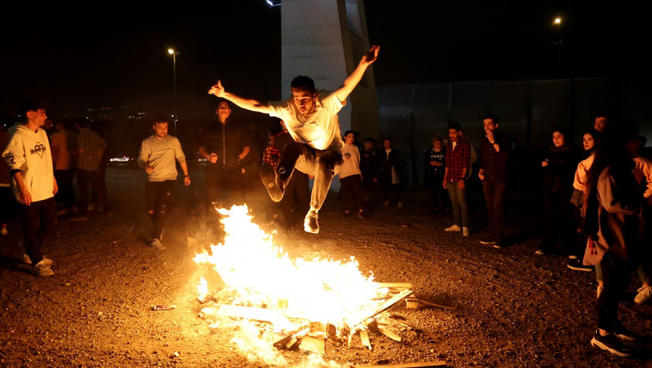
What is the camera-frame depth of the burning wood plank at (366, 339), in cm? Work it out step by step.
Opposite edges: (364, 329), (369, 349)
Actual span parallel to the image plane ≈ 18.9 cm
Span in the image = √((369 - 364)² + (349 - 329)²) = 21 px
Focal length ≈ 440 px
Depth = focal length · actual span / span in the image = 440 · 18.9 / 21 = 396.0 cm
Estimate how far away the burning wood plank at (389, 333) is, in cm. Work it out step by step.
Opposite edges: (377, 327), (401, 341)
Actual span parallel to the image plane ≈ 26.2 cm
Span in the image = √((401 - 377)² + (341 - 327)²) = 28 px
Depth = focal length · actual span / span in the image = 440 · 26.2 / 28 = 411.7 cm
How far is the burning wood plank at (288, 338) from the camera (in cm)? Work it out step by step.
Opposite edges: (277, 347), (308, 327)
Actual span parallel to the image plane ≈ 33.9 cm
Span in the image = √((308 - 277)² + (347 - 327)²) = 37 px
Depth = focal length · actual span / span in the image = 440 · 33.9 / 37 = 403.1 cm
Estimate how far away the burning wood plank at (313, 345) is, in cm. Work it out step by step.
Opposite edges: (300, 342), (325, 347)
Actual span parallel to the image plane ≈ 23.2 cm
Span in the image = √((325 - 300)² + (347 - 342)²) = 25 px
Depth = focal length · actual span / span in the image = 440 · 23.2 / 25 = 408.3 cm
